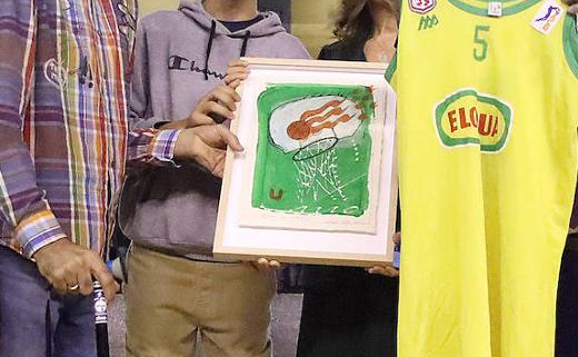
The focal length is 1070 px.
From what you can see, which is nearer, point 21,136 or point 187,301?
point 21,136

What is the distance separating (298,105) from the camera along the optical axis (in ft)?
8.37

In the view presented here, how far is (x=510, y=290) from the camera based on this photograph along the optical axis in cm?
224

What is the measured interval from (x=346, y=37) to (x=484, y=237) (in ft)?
2.35

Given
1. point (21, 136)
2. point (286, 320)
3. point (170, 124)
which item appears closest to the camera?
point (21, 136)

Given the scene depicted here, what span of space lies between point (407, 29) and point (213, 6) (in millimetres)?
676

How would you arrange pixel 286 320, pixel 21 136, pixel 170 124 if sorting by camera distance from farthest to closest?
pixel 286 320 > pixel 170 124 > pixel 21 136

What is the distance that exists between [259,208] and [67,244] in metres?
0.51

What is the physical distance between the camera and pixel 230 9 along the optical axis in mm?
2823

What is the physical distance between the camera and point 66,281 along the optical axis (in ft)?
6.94

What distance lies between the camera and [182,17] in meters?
2.80

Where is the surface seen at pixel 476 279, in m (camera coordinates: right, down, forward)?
(0.39, 0.21, 2.21)

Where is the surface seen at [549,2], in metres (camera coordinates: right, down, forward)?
(0.56, -0.38, 2.32)

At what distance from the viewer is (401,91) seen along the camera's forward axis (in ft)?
7.68

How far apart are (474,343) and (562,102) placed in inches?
22.0

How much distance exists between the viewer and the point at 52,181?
2.30 m

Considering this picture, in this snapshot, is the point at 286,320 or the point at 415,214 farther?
the point at 286,320

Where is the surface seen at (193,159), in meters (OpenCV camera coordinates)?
(-0.22, -0.04, 2.55)

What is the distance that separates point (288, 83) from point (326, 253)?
1.44 ft

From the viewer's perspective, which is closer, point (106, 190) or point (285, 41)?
point (106, 190)

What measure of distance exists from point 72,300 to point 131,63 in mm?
590

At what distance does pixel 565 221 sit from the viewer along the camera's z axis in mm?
2284

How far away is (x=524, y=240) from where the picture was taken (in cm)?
225
